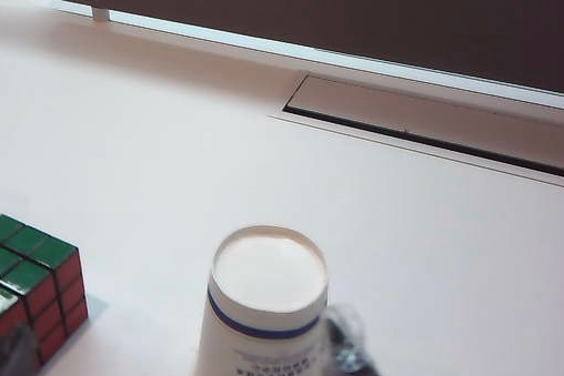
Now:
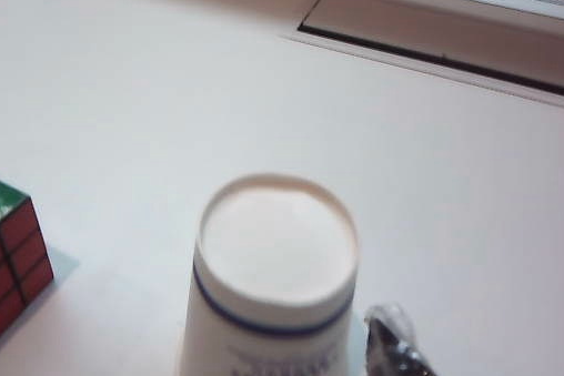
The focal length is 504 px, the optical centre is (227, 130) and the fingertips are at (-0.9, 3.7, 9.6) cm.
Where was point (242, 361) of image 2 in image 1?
[245, 359]
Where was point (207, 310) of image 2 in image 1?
[218, 322]
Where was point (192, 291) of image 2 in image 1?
[206, 314]
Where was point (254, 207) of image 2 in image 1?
[252, 249]
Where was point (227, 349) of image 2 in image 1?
[233, 352]
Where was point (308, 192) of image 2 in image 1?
[290, 238]
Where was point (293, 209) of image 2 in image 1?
[280, 250]
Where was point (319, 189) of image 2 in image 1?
[298, 235]
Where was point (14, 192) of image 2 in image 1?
[66, 244]
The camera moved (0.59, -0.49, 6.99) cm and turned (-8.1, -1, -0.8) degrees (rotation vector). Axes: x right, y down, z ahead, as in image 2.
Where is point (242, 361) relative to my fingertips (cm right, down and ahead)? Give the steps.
Same point in image 1: (245, 359)
Lens distortion: small
Without the rotation = (245, 359) rotated by (8.1, 1, 0.8) degrees = (250, 278)
Parallax in y = 278 - 361 = -83 px
Pixels from centre = 278 - 130 = 148 px
Depth = (focal length * move down - pixels from centre * move ahead) / parallax = (504 * (-0.49) - 148 * 6.99) / (-83) = (-246.96 - 1034.52) / (-83) = -1281.48 / (-83) = 15.4 cm
Right of the camera = (x - centre x) * depth / focal length = (242 - 227) * 15.4 / 504 = 0.5 cm
Down from the camera = (y - centre y) * depth / focal length = (361 - 130) * 15.4 / 504 = 7.1 cm
Offset = (right, down, depth) - fingertips = (0.5, 7.1, 15.4) - (-0.9, 3.7, 9.6) = (1.4, 3.4, 5.8) cm
Between the fingers? no
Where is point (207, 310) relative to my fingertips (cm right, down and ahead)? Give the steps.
Same point in image 1: (218, 322)
Lens distortion: small
Without the rotation = (218, 322) rotated by (8.1, 1, 0.8) degrees = (225, 244)
Parallax in y = 244 - 310 = -66 px
Pixels from centre = 244 - 130 = 114 px
Depth = (focal length * move down - pixels from centre * move ahead) / parallax = (504 * (-0.49) - 114 * 6.99) / (-66) = (-246.96 - 796.86) / (-66) = -1043.82 / (-66) = 15.8 cm
Right of the camera = (x - centre x) * depth / focal length = (207 - 227) * 15.8 / 504 = -0.6 cm
Down from the camera = (y - centre y) * depth / focal length = (310 - 130) * 15.8 / 504 = 5.6 cm
Offset = (right, down, depth) - fingertips = (-0.6, 5.6, 15.8) - (-0.9, 3.7, 9.6) = (0.3, 1.9, 6.2) cm
Between the fingers? no
